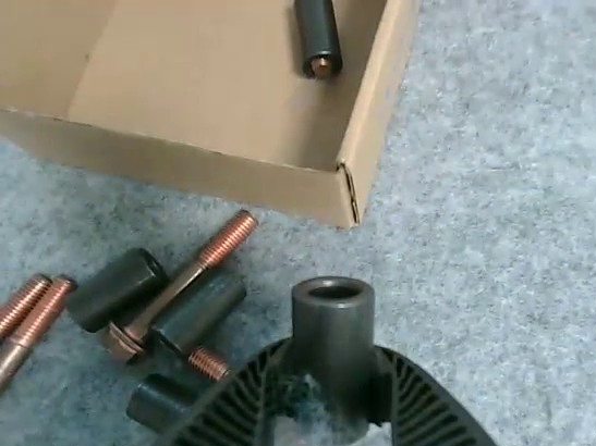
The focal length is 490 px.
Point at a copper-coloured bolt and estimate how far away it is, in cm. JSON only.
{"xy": [122, 339], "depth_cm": 18.2}
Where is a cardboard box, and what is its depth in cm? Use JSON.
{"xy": [185, 95], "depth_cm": 22.4}
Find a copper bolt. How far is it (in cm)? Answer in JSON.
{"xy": [13, 312], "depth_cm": 19.4}
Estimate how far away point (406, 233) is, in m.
0.202
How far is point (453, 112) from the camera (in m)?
0.216
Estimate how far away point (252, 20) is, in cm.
23.4
